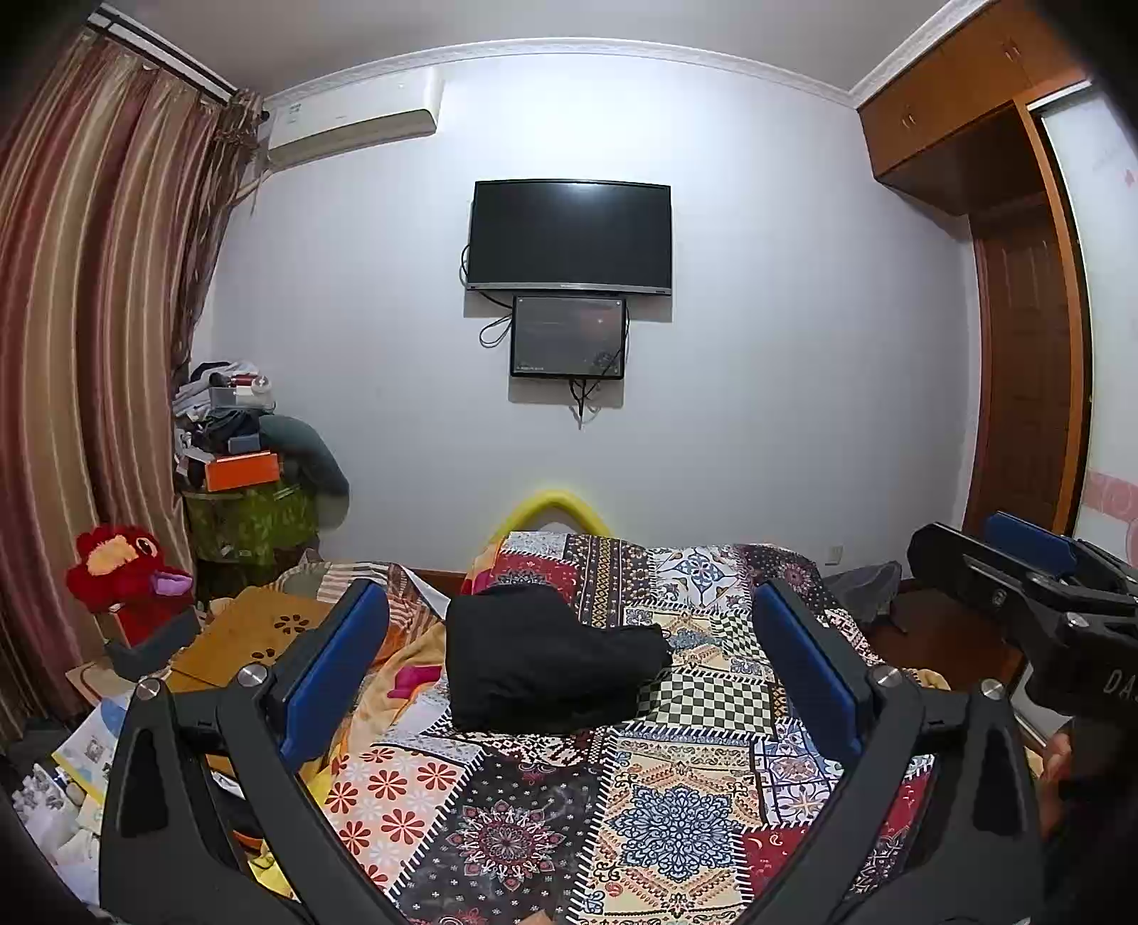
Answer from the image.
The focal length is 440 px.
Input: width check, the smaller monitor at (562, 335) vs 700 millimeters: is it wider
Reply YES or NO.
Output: NO
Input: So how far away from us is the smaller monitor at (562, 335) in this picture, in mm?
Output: 1460 millimeters
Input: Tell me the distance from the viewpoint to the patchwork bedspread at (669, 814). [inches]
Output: 12.0 inches
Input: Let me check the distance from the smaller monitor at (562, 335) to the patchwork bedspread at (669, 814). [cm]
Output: 138.9 centimeters
